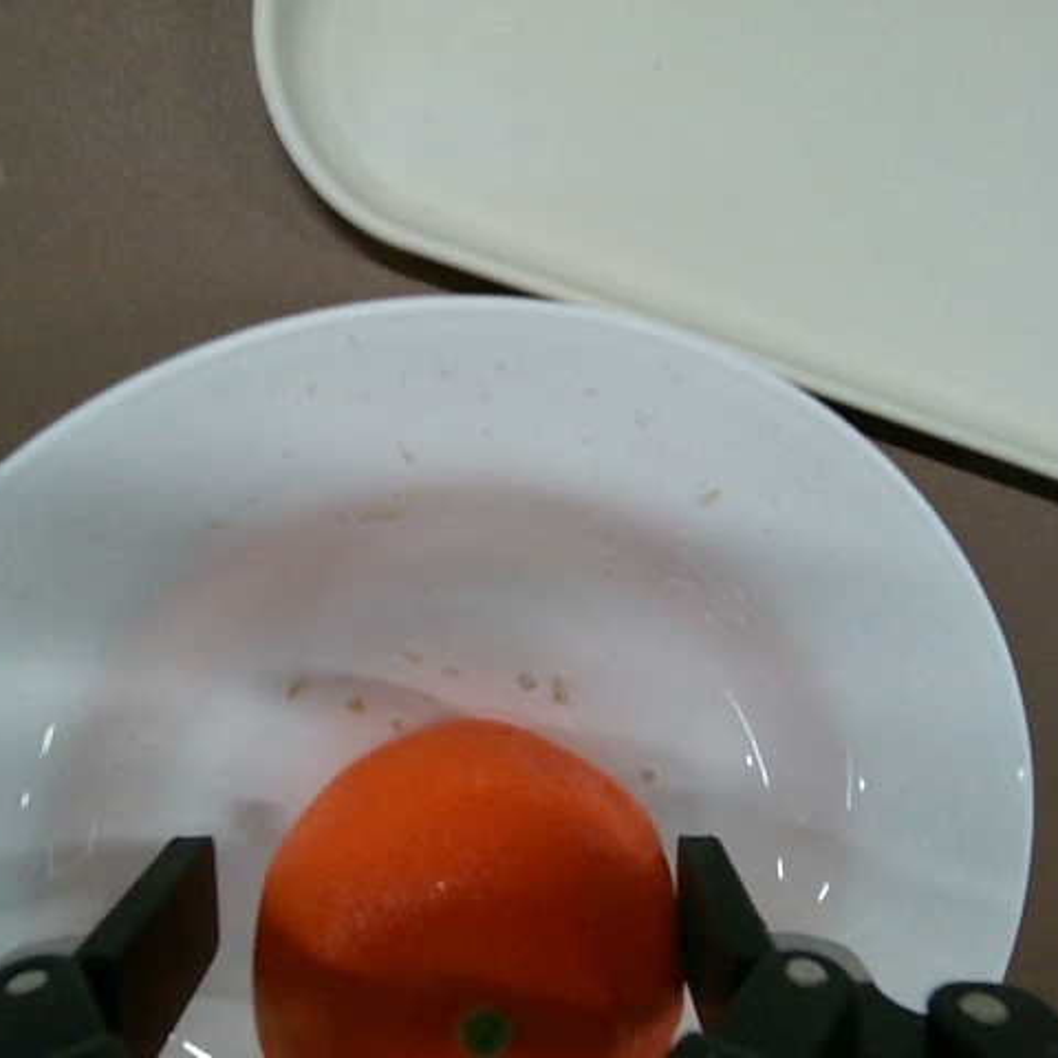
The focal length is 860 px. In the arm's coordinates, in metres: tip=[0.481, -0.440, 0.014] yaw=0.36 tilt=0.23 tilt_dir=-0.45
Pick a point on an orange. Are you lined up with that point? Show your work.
Orange: at (466, 902)
Going straight down, the gripper lands at: (447, 861)
Error right in the image ≈ 0.000 m
Error up in the image ≈ 0.019 m, ignoring height (the point only appears below the landing spot because of the viewpoint)
Image right, in the arm's axes = (cos(yaw), sin(yaw)) = (cos(0.36), sin(0.36)) = (0.936, 0.352)
Image up, in the arm's axes = (-sin(yaw), cos(yaw)) = (-0.352, 0.936)
Move = error right * image right + error up * image up = 0.000 * (0.936, 0.352) + 0.019 * (-0.352, 0.936) = (-0.007, 0.018) m
New position = tip + move = (0.481, -0.440) + (-0.007, 0.018) = (0.474, -0.422) m
Length of the move = sqrt((-0.007)^2 + 0.018^2) = 0.019 m
Lined up (within 0.02 m)? 0.019 < 0.02, so yes
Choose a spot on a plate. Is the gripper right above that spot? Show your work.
Plate: at (353, 523)
Going straight down, the gripper lands at: (447, 861)
Error right in the image ≈ -0.013 m
Error up in the image ≈ 0.065 m
Image right, in the arm's axes = (cos(yaw), sin(yaw)) = (cos(0.36), sin(0.36)) = (0.936, 0.352)
Image up, in the arm's axes = (-sin(yaw), cos(yaw)) = (-0.352, 0.936)
Move = error right * image right + error up * image up = -0.013 * (0.936, 0.352) + 0.065 * (-0.352, 0.936) = (-0.035, 0.056) m
New position = tip + move = (0.481, -0.440) + (-0.035, 0.056) = (0.446, -0.384) m
Length of the move = sqrt((-0.035)^2 + 0.056^2) = 0.066 m
Lined up (within 0.02 m)? 0.066 >= 0.02, so no
